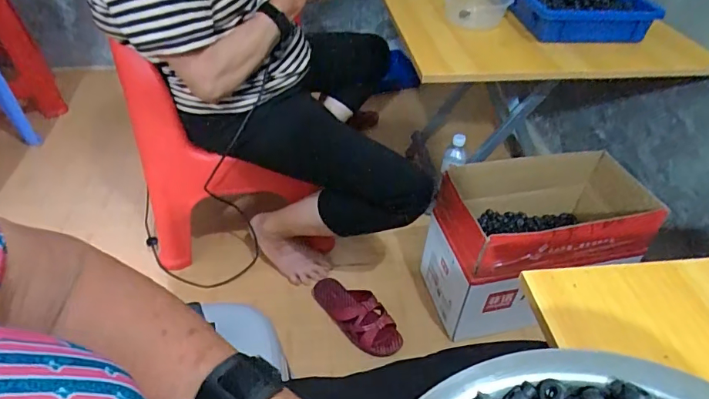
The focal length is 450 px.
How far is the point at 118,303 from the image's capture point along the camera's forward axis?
0.892 feet

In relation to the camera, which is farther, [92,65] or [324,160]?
[92,65]

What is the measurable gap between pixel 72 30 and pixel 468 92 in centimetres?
127.4

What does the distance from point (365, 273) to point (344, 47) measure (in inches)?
22.38

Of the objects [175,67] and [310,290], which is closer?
[175,67]

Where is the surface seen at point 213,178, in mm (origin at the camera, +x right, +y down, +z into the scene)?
(-286, -43, 917)

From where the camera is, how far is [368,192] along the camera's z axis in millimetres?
915

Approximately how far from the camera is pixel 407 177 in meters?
0.88

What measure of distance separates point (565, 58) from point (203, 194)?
2.790ft

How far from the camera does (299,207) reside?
0.96 m

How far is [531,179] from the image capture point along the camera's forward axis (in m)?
1.03

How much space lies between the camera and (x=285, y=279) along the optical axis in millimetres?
1060

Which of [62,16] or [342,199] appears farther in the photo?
[62,16]

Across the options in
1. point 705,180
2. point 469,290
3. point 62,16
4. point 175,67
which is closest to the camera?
point 175,67

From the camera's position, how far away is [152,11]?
2.062ft

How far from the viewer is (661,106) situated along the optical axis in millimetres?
1034

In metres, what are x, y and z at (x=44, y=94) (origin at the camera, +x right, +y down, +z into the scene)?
(-0.911, -0.309, 1.333)

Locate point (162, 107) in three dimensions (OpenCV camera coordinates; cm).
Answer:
(-34.7, -16.6, 82.0)

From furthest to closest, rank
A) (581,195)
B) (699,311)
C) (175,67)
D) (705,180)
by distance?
1. (581,195)
2. (705,180)
3. (175,67)
4. (699,311)

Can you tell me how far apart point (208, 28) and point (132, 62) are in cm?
14.8

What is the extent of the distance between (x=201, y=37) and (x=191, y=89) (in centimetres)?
11.0

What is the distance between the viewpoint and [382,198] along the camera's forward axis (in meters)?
0.90

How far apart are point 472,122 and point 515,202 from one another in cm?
51.6
